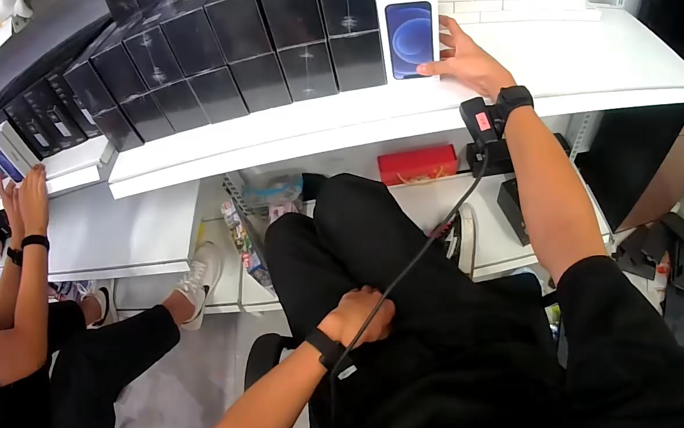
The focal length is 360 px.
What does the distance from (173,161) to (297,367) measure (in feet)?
1.156

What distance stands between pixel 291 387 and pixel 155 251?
64.9 cm

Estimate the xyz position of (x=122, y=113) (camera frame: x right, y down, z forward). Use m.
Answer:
(-0.395, -0.168, 0.529)

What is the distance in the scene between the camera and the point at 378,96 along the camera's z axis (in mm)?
508

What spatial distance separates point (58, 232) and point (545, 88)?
1415 mm

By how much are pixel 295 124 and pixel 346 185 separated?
187mm

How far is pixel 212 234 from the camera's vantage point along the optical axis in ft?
3.978

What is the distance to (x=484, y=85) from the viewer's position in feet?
1.424

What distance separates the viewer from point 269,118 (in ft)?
1.711

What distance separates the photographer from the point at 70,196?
37.86 inches

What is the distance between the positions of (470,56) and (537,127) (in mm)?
160

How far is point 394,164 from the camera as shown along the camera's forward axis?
1155 millimetres

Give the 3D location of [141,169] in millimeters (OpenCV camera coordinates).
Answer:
(-340, -69, 530)

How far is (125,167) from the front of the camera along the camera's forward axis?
55.5 centimetres

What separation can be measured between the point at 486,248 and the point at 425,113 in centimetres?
68.3

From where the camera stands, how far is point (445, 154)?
109.7 cm

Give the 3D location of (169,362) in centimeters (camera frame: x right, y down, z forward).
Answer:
(-69.4, 58.8, 120.8)

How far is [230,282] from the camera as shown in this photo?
1.118 metres
